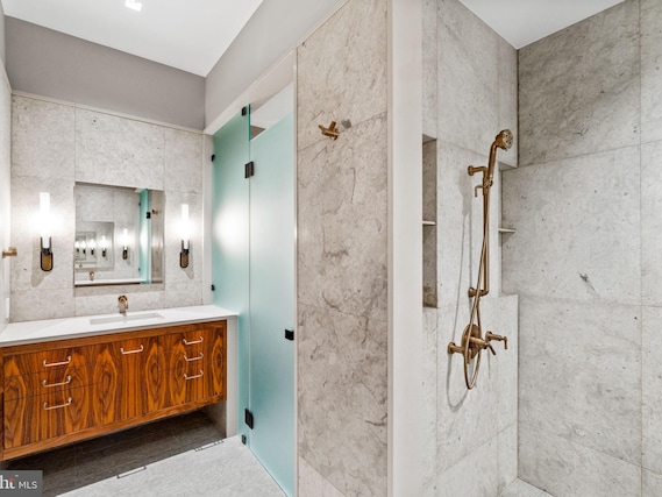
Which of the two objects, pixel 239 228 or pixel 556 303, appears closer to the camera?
pixel 556 303

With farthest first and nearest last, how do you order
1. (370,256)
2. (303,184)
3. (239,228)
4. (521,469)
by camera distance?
(239,228) > (521,469) > (303,184) > (370,256)

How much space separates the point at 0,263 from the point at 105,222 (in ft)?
2.55

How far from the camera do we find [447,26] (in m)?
1.48

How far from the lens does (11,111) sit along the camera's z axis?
2192mm

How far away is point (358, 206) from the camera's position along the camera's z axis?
4.12 feet

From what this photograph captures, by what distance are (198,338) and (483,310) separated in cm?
188

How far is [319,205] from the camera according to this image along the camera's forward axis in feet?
4.81

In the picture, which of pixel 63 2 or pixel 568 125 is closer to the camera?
pixel 568 125

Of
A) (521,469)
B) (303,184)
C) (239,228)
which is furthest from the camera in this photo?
(239,228)

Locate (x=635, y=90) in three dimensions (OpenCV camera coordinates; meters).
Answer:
(1.39, -0.72, 1.53)

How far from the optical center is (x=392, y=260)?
3.67 feet

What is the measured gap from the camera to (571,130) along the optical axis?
1741 millimetres

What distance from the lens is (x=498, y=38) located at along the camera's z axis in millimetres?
1799

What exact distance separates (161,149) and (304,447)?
7.95ft

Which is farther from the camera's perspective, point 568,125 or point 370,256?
point 568,125

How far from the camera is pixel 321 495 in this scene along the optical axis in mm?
1436

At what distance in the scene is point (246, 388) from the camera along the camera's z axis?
242 centimetres

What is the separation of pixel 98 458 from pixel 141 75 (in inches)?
109

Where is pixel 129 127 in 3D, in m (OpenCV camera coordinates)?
(-1.54, -0.93, 2.61)

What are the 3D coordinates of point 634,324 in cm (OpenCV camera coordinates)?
(140, 35, 155)

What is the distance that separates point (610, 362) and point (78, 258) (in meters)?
3.30

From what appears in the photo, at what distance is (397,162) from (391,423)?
2.83ft
